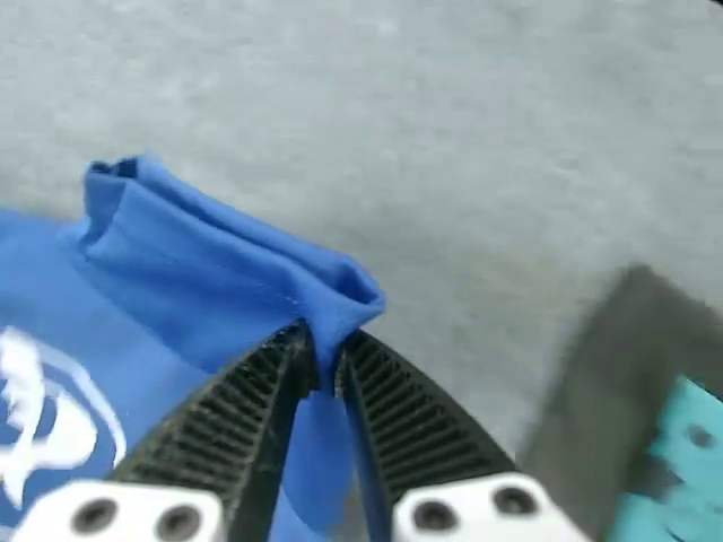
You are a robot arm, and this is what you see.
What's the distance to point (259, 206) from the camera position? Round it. 28 cm
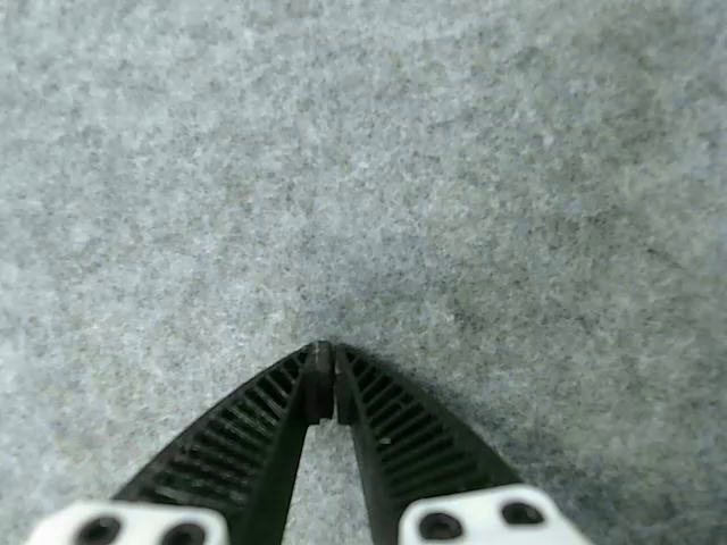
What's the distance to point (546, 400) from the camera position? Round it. 13 cm
